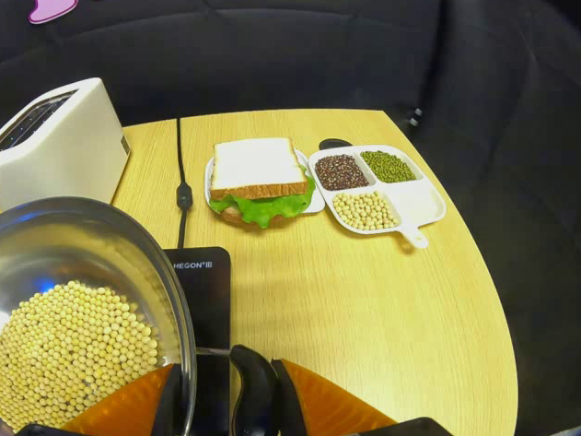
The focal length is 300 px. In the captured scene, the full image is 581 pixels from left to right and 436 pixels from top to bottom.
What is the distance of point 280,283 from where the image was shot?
27.4cm

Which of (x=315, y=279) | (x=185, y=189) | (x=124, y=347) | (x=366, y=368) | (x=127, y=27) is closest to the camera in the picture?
(x=124, y=347)

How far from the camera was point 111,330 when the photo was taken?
168 millimetres

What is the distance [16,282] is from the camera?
168 mm

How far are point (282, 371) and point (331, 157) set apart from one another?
0.341 m

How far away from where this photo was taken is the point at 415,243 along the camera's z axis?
0.959 ft

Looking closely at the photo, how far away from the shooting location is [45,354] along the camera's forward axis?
0.143 m

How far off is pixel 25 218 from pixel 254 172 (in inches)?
9.22

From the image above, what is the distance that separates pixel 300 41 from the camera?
57.1 cm

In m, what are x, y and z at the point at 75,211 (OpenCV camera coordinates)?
(-0.149, -0.008, 0.170)

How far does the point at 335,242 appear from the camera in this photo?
311mm

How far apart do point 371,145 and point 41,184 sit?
43.1 cm

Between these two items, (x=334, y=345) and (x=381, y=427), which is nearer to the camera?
(x=381, y=427)

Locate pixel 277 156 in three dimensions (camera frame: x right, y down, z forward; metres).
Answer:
(-0.013, -0.083, 0.349)

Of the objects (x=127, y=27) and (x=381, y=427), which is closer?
(x=381, y=427)

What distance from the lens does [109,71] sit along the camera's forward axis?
0.501 metres

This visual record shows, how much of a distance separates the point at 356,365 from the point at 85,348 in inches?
8.45

